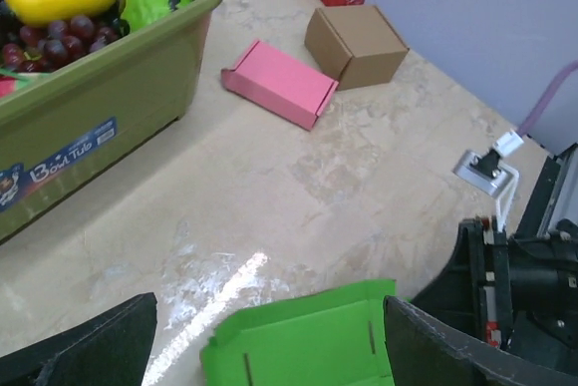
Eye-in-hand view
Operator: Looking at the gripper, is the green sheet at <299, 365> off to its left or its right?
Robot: right
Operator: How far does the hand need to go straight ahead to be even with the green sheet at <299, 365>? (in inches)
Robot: 2.8
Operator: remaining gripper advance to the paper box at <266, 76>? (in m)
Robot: 0.417
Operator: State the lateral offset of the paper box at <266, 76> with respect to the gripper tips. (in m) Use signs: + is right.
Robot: -0.019
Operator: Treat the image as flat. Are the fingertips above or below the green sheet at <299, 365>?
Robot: above
